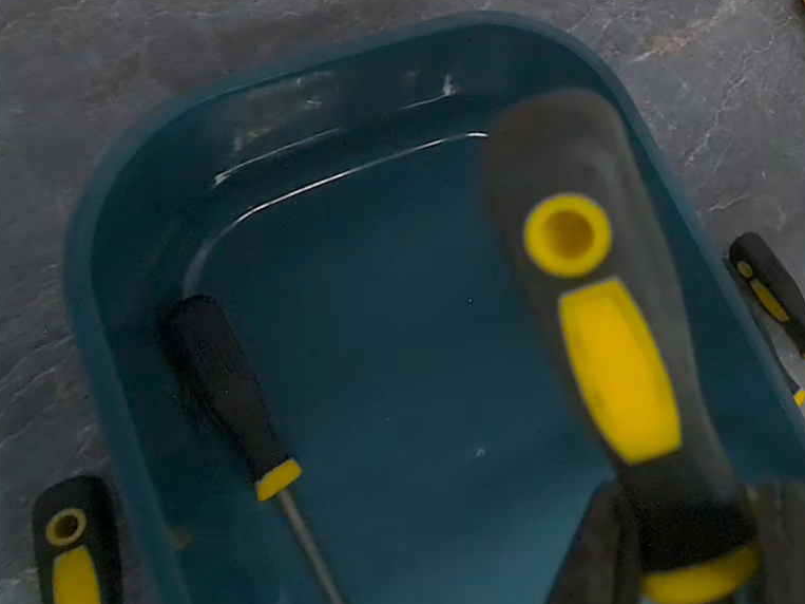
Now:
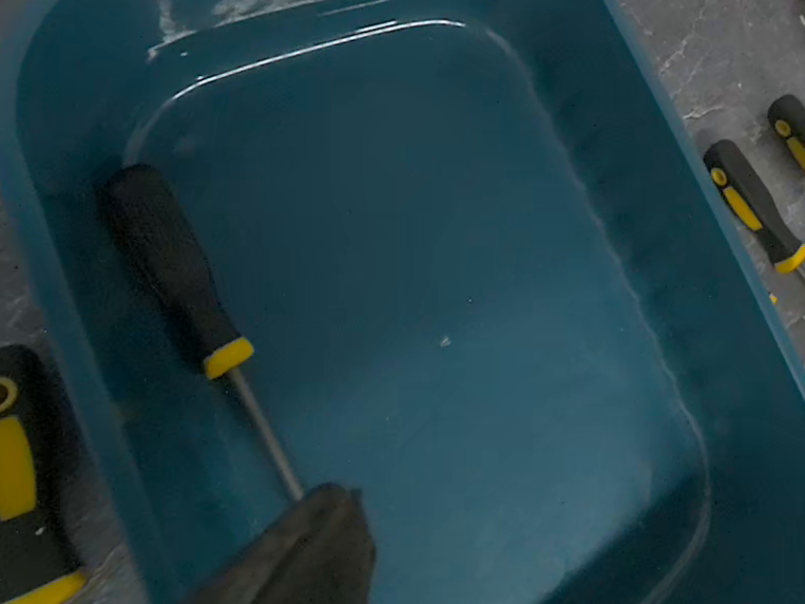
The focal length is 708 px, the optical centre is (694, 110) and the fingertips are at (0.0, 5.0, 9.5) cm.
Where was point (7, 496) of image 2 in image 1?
out of view
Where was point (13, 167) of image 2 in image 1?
[87, 311]
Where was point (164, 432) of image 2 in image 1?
[216, 557]
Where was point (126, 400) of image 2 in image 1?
[182, 528]
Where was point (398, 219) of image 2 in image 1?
[435, 331]
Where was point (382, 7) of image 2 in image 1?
[420, 125]
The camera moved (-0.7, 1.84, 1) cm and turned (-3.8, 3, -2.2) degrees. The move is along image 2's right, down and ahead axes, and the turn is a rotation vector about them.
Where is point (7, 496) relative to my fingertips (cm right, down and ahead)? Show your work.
Match in image 1: out of view, so can't triangulate
Estimated depth: about 17.3 cm
Right of the camera: about -16.8 cm
Down from the camera: about 8.8 cm
From the fingertips = (right, down, depth) - fingertips = (-16.8, 8.8, 17.3) - (0.0, 5.0, 9.5) = (-16.8, 3.8, 7.8) cm
Between the fingers? no
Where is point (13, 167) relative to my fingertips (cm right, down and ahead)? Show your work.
Match in image 1: (87, 311)
Lens distortion: small, but non-square pixels can throw off triangulation
Estimated depth: about 15.5 cm
Right of the camera = (x - centre x) * depth / focal length = (13 - 694) * 15.5 / 708 = -14.9 cm
Down from the camera = (y - centre y) * depth / focal length = (167 - 110) * 15.5 / 708 = 1.2 cm
From the fingertips = (right, down, depth) - fingertips = (-14.9, 1.2, 15.5) - (0.0, 5.0, 9.5) = (-14.9, -3.8, 6.0) cm
Between the fingers? no
